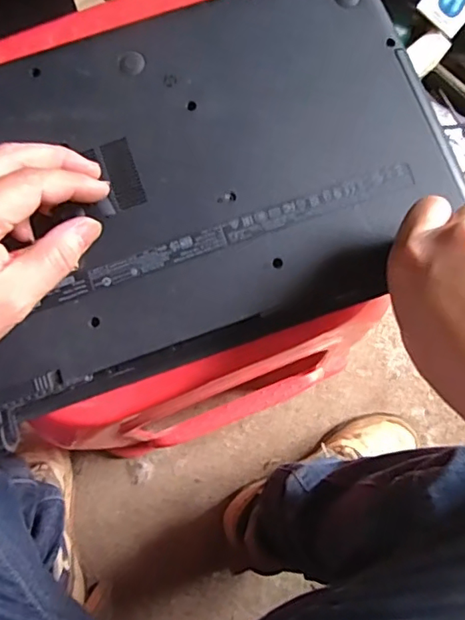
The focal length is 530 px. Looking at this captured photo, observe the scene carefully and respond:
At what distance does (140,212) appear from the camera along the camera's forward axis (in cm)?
31.2

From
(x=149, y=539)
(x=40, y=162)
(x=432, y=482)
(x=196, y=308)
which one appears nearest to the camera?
(x=40, y=162)

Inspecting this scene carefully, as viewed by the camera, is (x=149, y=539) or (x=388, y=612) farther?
(x=149, y=539)

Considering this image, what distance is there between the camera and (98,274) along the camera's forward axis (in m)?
0.308

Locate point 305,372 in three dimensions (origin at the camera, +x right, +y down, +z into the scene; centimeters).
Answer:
(8.4, 7.1, 63.4)

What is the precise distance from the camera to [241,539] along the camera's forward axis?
25.14 inches

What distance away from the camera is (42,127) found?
32.1cm

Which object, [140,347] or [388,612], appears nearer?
[140,347]

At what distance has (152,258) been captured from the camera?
310 millimetres

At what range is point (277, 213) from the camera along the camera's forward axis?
0.316m

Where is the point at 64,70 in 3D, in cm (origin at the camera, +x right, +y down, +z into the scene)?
(-10.6, -15.1, 32.2)

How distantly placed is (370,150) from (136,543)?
62.9cm

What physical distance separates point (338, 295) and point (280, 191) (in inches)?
2.86

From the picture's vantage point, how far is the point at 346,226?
318 mm

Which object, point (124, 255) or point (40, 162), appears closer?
point (40, 162)

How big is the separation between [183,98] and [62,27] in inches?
4.51

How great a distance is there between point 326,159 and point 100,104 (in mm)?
145

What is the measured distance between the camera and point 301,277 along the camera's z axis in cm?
31.6

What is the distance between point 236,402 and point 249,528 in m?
0.145

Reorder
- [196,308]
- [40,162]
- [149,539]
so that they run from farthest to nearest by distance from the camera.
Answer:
[149,539], [196,308], [40,162]

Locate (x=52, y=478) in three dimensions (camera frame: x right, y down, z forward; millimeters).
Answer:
(-229, 211, 686)

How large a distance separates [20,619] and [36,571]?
0.032 metres

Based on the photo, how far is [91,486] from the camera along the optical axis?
761mm
